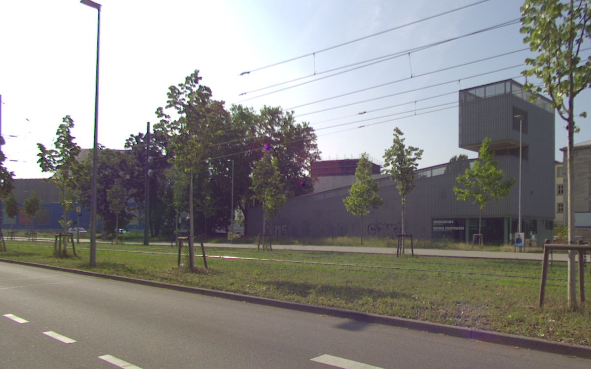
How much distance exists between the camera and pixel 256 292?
925 cm

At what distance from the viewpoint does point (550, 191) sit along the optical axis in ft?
135

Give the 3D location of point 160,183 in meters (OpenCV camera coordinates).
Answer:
(-20.46, -0.06, 74.29)

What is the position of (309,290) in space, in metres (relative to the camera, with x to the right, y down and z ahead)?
(0.30, 2.13, 9.56)

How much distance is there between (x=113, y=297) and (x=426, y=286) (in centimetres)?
667

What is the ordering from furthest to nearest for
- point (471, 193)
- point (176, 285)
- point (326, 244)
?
point (326, 244), point (471, 193), point (176, 285)

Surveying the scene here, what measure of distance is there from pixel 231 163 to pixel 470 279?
52921 millimetres

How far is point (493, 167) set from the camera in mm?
33166

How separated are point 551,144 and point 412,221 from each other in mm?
14559

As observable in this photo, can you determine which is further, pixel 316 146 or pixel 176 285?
pixel 316 146

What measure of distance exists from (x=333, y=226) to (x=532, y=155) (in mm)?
21485

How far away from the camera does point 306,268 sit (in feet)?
46.6

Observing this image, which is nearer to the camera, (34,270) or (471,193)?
(34,270)

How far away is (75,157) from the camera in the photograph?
69.0 feet

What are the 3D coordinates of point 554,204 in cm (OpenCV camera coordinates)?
(2424, 174, 4170)

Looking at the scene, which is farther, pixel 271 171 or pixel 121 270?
pixel 271 171

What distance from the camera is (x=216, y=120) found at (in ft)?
47.7

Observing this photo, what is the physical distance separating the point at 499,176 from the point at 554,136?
1498 centimetres

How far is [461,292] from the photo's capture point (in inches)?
333

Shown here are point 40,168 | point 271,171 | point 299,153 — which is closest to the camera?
point 40,168

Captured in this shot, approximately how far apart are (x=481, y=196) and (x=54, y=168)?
87.3 feet

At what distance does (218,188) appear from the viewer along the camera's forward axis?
6161cm

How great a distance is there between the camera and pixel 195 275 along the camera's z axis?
1268 centimetres
